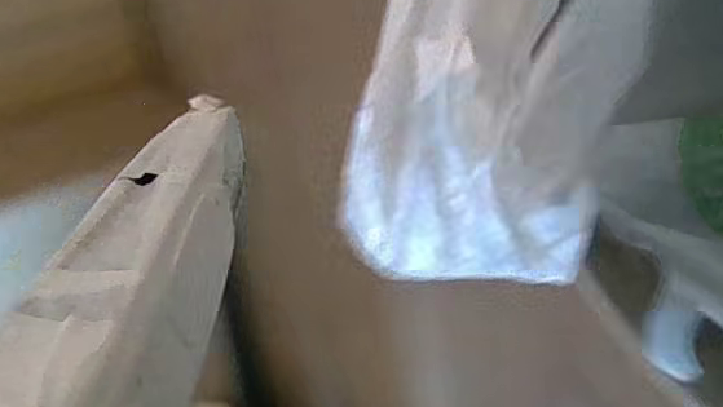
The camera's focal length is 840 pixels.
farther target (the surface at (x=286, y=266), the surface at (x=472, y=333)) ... the surface at (x=286, y=266)
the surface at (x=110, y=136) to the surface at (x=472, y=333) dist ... 0.9 m
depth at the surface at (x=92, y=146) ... 1.5 m
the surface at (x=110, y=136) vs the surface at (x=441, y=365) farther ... the surface at (x=110, y=136)
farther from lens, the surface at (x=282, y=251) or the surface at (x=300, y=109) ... the surface at (x=282, y=251)
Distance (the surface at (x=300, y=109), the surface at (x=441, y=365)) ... 0.4 m
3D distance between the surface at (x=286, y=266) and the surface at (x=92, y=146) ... 0.4 m
